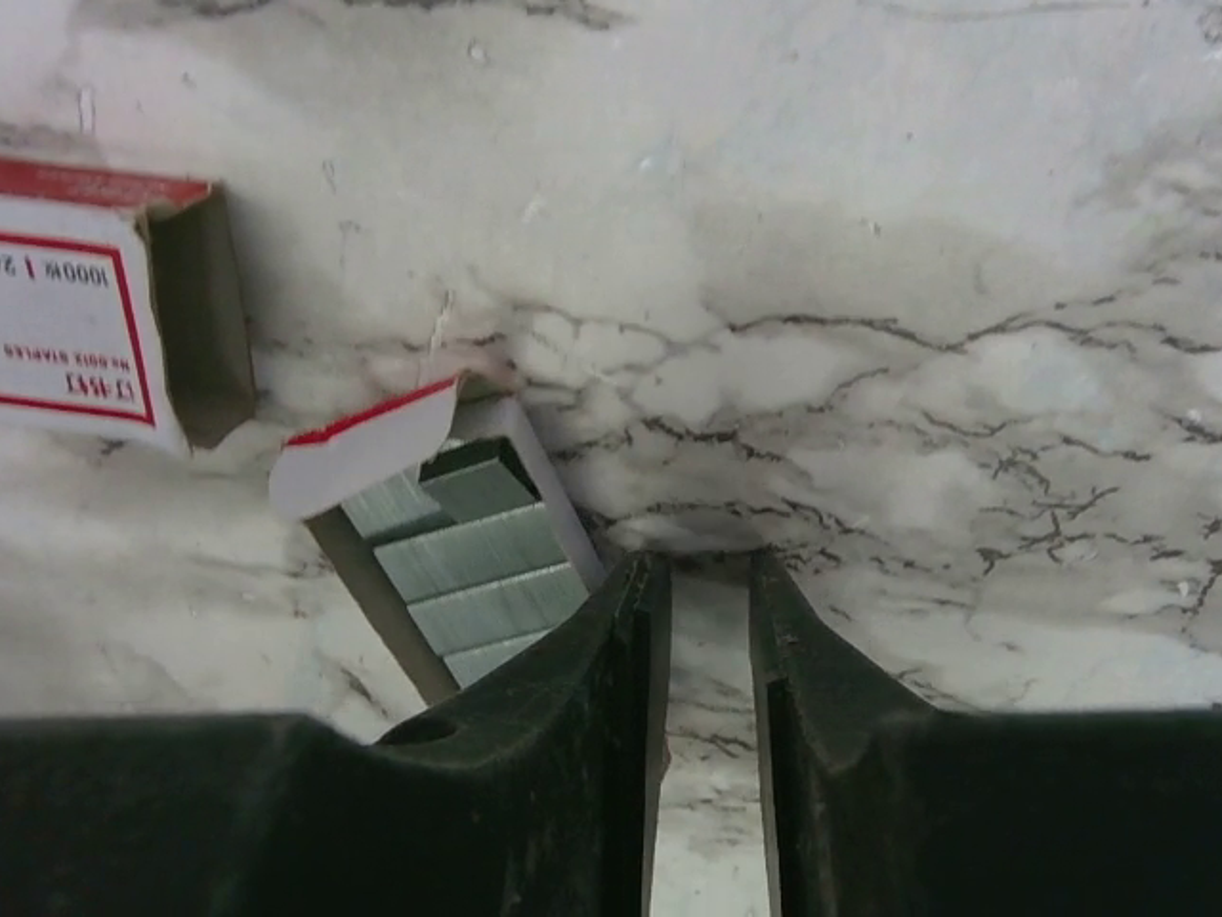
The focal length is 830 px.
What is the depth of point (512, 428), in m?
0.133
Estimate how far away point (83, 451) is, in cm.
14.6
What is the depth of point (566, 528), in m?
0.144
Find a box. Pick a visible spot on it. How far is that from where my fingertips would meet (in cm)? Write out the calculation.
Where the fingertips would meet: pixel (706, 568), depth ≈ 14.9 cm
Box: pixel (81, 300), depth ≈ 11.6 cm
Forward = object depth − fingertip depth = 11.6 − 14.9 = -3.3 cm
Right of the fingertips ≈ -8.7 cm
Down from the fingertips ≈ -4.2 cm
Straight-line distance = √(forward² + right² + down²) = √((-3.3)² + (-8.7)² + (-4.2)²) = 10.2 cm
